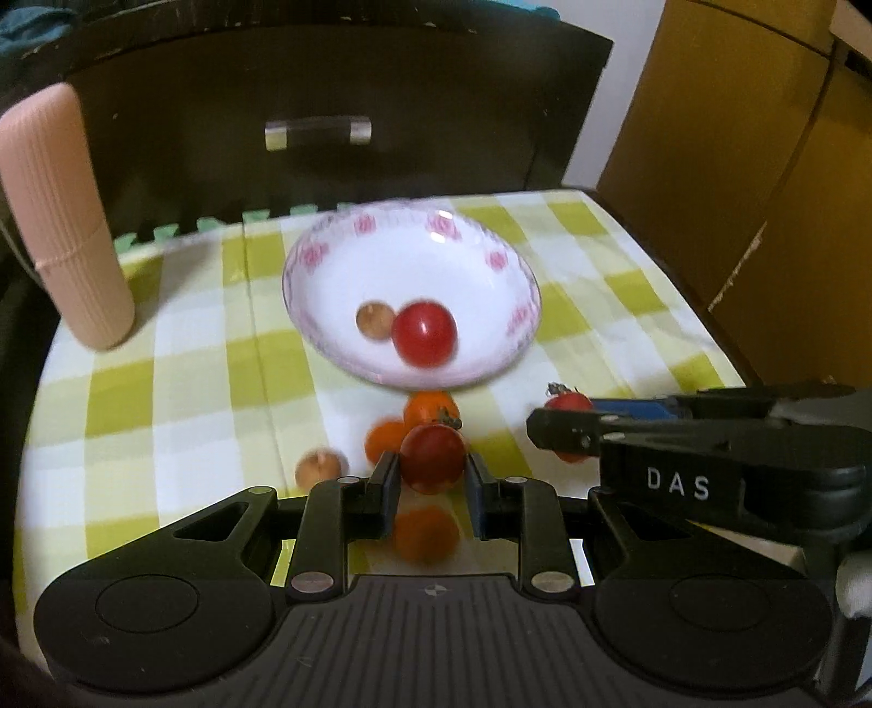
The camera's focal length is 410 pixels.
Q1. Exchanging the tomato at (425, 328) with the pink ribbed cylinder at (89, 286), does the pink ribbed cylinder at (89, 286) travel toward the image's right or left side?
A1. right

Q2. Which of the two gets the larger horizontal pixel coordinate, the pink ribbed cylinder at (89, 286) or the tomato at (425, 328)?
A2. the tomato

